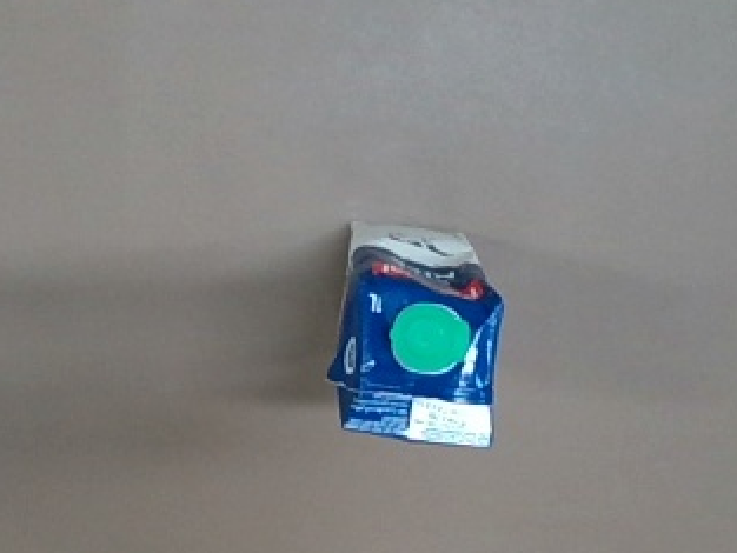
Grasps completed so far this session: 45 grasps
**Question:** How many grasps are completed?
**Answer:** 45 grasps have been completed.

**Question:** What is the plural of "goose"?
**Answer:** Geese

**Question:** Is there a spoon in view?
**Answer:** No, there is no spoon in view.

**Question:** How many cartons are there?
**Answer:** There is one carton.

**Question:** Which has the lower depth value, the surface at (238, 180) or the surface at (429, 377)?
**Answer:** The surface at (429, 377)

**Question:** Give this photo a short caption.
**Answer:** A blue carton with a green cap

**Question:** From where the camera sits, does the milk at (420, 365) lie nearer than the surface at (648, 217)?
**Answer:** Yes

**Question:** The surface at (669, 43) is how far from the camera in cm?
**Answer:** Roughly 60.1 cm

